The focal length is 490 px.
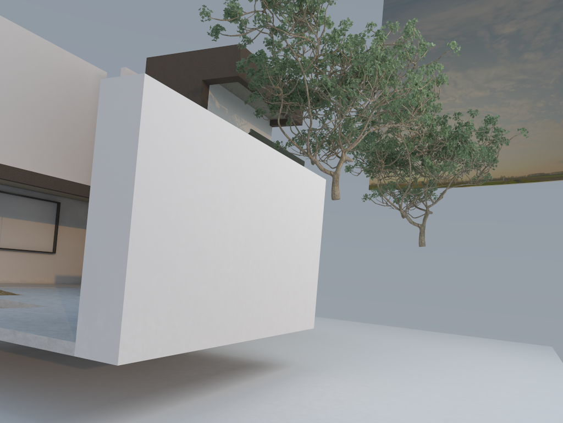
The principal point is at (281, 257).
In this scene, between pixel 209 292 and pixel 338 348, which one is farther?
pixel 338 348

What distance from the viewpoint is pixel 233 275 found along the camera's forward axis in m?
5.37

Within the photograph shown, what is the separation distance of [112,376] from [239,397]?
1721 mm

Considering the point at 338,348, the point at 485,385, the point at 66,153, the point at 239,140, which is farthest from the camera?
the point at 66,153

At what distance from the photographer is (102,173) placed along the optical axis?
4.07m

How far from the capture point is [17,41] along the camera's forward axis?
1092cm

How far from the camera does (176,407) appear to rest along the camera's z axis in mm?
5022

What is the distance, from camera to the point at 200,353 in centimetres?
814

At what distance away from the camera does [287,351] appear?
9.17m

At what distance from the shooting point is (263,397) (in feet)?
18.8

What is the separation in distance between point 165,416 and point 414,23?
709cm

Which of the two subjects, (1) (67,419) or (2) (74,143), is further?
(2) (74,143)

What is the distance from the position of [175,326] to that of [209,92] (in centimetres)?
847

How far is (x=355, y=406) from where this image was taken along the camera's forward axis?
565 cm

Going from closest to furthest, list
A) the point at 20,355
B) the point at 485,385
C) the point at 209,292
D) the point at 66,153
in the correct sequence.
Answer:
1. the point at 209,292
2. the point at 20,355
3. the point at 485,385
4. the point at 66,153

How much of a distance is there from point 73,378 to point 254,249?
2678 mm

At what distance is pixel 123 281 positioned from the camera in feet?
12.8

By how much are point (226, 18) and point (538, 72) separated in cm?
1509

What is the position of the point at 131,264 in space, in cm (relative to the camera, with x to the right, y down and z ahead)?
(-122, 6, 393)

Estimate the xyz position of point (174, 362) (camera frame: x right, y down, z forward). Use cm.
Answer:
(-160, 157, 726)

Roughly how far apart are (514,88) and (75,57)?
15537 mm

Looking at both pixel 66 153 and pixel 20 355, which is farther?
pixel 66 153

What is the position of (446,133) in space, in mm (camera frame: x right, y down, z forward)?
(4501, -3381, 13269)
